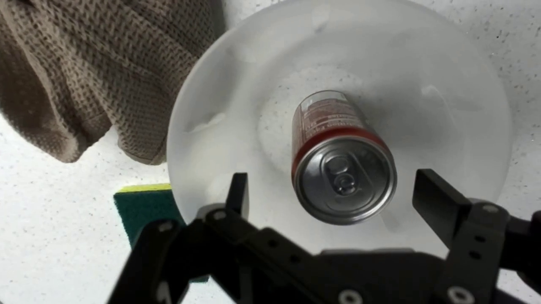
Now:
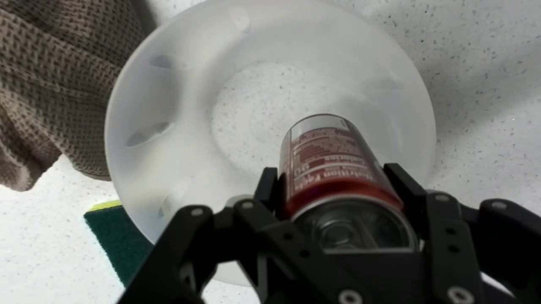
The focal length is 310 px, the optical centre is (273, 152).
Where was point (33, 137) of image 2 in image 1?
[86, 109]
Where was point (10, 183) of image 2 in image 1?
[55, 153]
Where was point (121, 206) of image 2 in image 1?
[153, 191]
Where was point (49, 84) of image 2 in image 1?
[119, 57]
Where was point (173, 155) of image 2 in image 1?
[220, 146]
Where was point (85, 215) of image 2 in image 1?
[115, 196]
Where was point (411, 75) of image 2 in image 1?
[491, 98]
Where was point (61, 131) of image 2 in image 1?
[120, 107]
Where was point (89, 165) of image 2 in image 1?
[136, 145]
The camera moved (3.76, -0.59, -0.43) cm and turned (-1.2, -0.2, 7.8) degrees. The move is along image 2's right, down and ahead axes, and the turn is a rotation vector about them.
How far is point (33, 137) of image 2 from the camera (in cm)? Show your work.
Same point in image 1: (86, 109)
Lens distortion: small
Without the rotation = (86, 109) rotated by (1.2, 0.2, -7.8) degrees = (83, 128)
Disparity in x = 83 − 33 = 50 px
Pixels from centre = 83 − 273 = -190 px
Depth = (focal length × move right − pixels from centre × move ahead) / disparity = (310 × 3.76 − (-190) × (-0.43)) / 50 = (1165.6 − 81.7) / 50 = 1083.9 / 50 = 21.7 cm
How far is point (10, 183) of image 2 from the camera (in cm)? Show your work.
Same point in image 1: (55, 153)
Lens distortion: small
Without the rotation = (55, 153) rotated by (1.2, 0.2, -7.8) degrees = (58, 176)
Disparity in x = 58 − 10 = 48 px
Pixels from centre = 58 − 273 = -215 px
Depth = (focal length × move right − pixels from centre × move ahead) / disparity = (310 × 3.76 − (-215) × (-0.43)) / 48 = (1165.6 − 92.45) / 48 = 1073.15 / 48 = 22.4 cm
